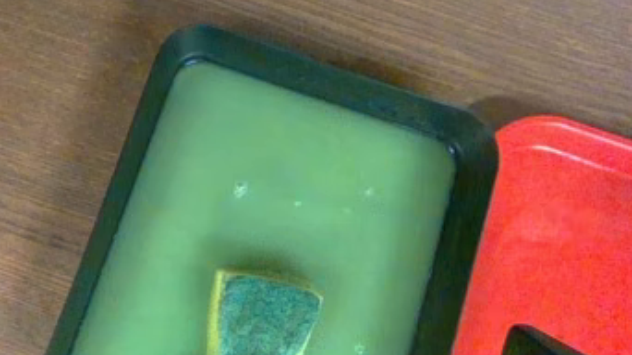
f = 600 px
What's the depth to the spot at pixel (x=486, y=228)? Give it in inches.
About 14.5 in.
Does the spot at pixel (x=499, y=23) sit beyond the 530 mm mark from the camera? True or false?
False.
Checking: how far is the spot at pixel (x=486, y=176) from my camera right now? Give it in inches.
About 13.4 in.
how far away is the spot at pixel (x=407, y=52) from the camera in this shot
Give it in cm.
About 38.4 cm.
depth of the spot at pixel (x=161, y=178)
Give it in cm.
About 33.2 cm.
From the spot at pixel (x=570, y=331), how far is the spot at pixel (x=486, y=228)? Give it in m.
About 0.071 m.
